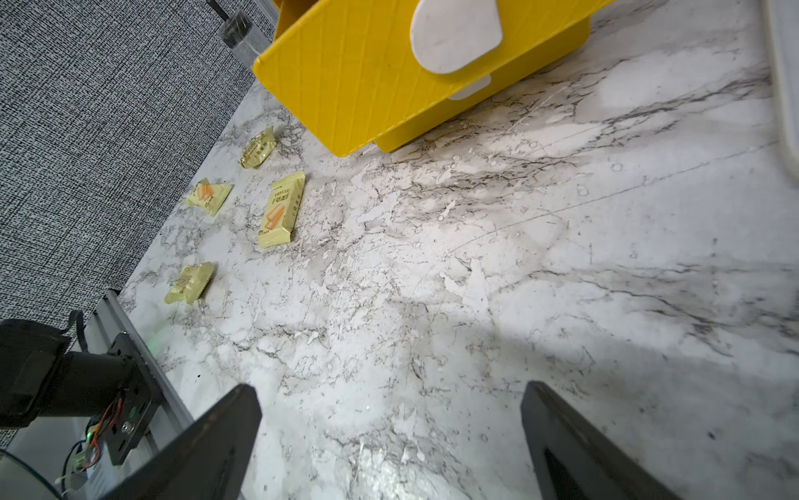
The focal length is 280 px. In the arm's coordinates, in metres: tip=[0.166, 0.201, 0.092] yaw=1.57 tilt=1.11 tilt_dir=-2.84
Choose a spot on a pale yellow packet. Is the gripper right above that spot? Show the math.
Pale yellow packet: pixel (279, 221)
Where the gripper would land: (467, 415)
Error right in the image ≈ -0.187 m
Error up in the image ≈ 0.182 m
Image right, in the arm's axes = (cos(yaw), sin(yaw)) = (cos(1.57), sin(1.57)) = (0.001, 1.000)
Image up, in the arm's axes = (-sin(yaw), cos(yaw)) = (-1.000, 0.001)
Move = error right × image right + error up × image up = -0.187 × (0.001, 1.000) + 0.182 × (-1.000, 0.001) = (-0.182, -0.187) m
Goal = tip + move = (0.166, 0.201) + (-0.182, -0.187) = (-0.016, 0.014) m
Distance to move = √((-0.182)² + (-0.187)²) = 0.261 m
Lined up (within 0.02 m)? 0.261 ≥ 0.02, so no
